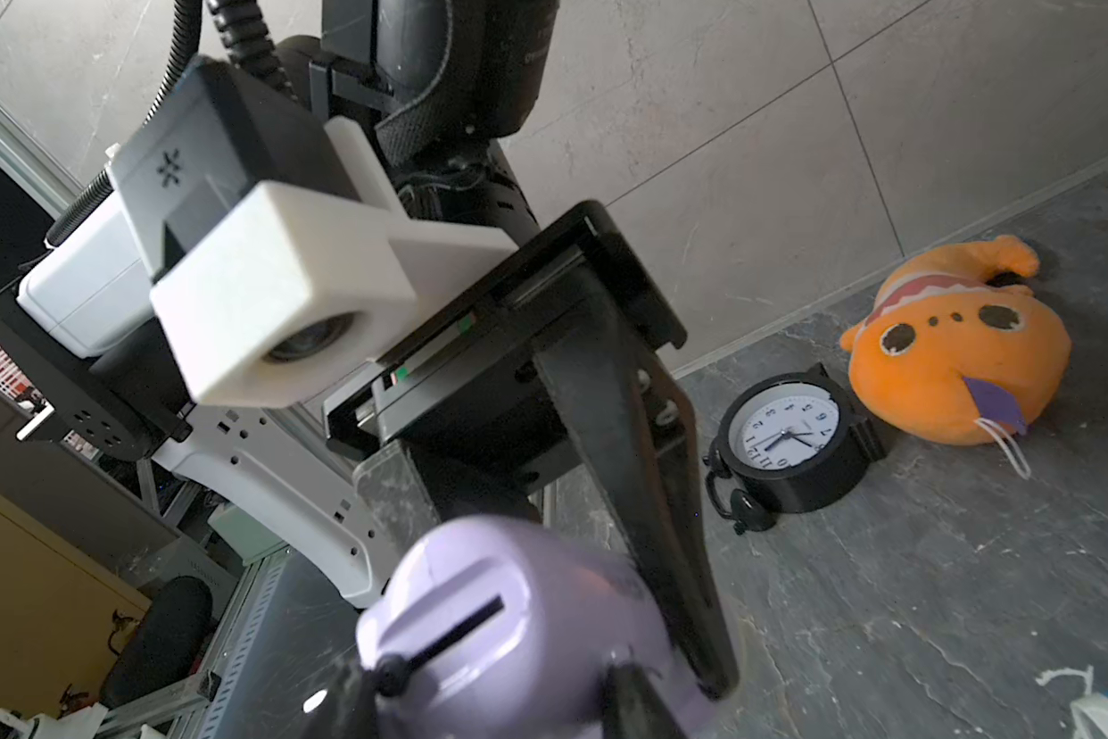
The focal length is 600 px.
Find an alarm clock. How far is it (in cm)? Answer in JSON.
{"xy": [798, 444], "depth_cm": 46.5}
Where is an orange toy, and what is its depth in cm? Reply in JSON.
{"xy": [959, 351], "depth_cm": 37.3}
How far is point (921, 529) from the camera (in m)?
0.397
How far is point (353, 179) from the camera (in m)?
0.120
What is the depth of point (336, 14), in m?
0.189
